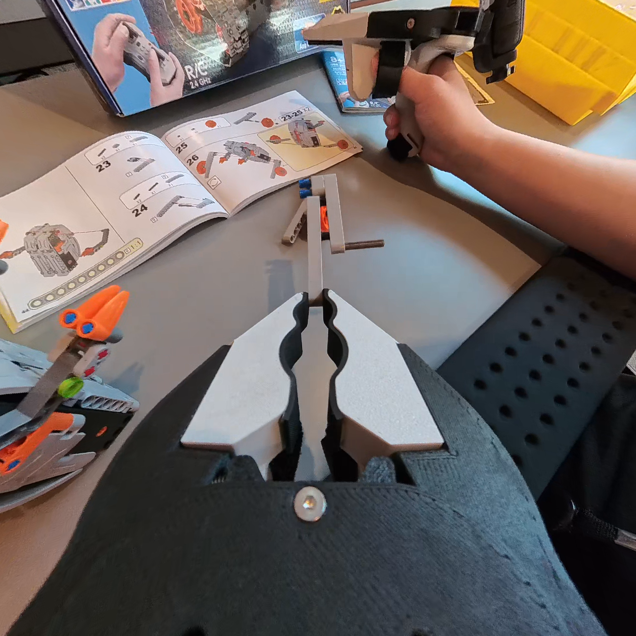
| the grey table @ x=213, y=309 camera range | 21.8 centimeters. |
| the black perforated chair @ x=537, y=378 camera range | 20.8 centimeters. |
| the open instruction booklet @ x=137, y=192 camera range | 23.1 centimeters. |
| the dark axle @ x=364, y=244 camera range | 16.2 centimeters. |
| the spot at x=557, y=284 camera range | 25.0 centimeters. |
| the spot at x=31, y=496 camera range | 13.0 centimeters. |
